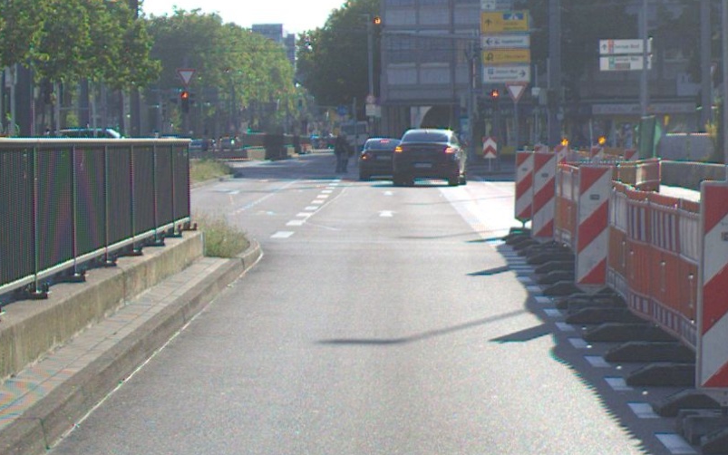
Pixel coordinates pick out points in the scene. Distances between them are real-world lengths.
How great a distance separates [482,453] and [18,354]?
280 centimetres

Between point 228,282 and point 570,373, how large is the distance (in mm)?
8499

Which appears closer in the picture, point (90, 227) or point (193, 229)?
point (90, 227)

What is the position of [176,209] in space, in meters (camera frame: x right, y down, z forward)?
(-1.76, -0.17, 29.13)

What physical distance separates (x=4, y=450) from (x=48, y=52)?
56.2 m

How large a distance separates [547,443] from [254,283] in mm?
15761

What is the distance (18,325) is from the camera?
16.9 m

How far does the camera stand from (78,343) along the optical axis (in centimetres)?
1900

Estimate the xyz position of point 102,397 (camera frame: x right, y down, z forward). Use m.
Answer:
(-1.37, 0.89, 16.38)

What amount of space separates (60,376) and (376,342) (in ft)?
19.5

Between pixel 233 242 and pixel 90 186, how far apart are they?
1308cm

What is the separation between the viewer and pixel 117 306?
71.4 feet

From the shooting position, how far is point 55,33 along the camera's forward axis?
2704 inches

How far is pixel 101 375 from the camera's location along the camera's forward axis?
17.3 metres

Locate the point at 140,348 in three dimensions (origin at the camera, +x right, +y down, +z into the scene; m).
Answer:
(-1.41, 0.76, 19.68)

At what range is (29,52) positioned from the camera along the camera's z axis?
69302mm

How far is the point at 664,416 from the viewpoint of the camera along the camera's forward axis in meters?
16.9

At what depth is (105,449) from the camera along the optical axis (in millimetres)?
14849

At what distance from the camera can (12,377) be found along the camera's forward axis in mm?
16120
